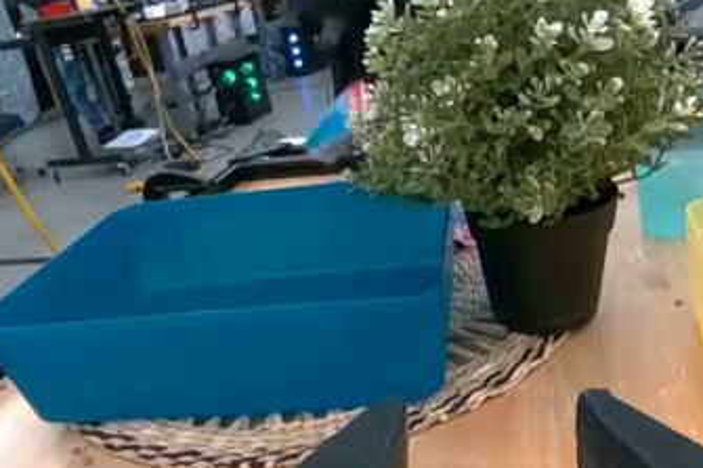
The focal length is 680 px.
### I need to line up with the blue tray at (236,275). How far sideways? No need to be exact.
left 6 in

